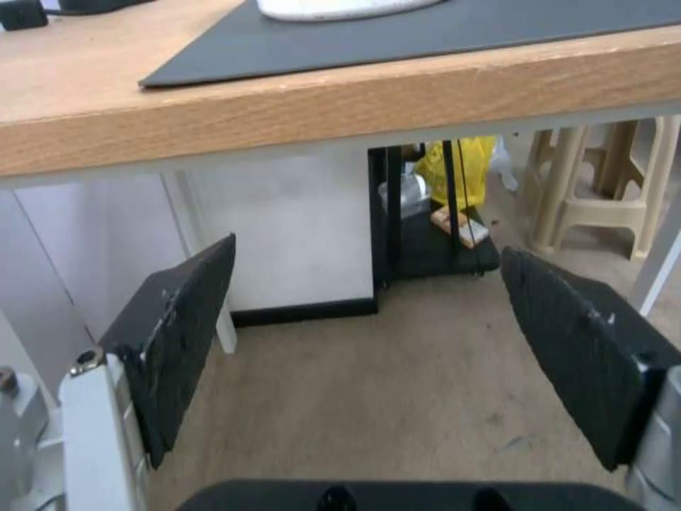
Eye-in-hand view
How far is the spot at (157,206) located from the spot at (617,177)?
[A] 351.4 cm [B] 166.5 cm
[B] 166.5 cm
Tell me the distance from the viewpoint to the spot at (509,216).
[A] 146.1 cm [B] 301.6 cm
[A] 146.1 cm
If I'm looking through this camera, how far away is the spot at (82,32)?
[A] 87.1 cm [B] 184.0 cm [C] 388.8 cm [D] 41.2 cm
[D] 41.2 cm
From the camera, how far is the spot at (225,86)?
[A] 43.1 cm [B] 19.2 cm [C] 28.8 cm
[B] 19.2 cm
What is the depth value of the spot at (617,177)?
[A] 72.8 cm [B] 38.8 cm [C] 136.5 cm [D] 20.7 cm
[C] 136.5 cm
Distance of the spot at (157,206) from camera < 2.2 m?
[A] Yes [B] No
[A] Yes
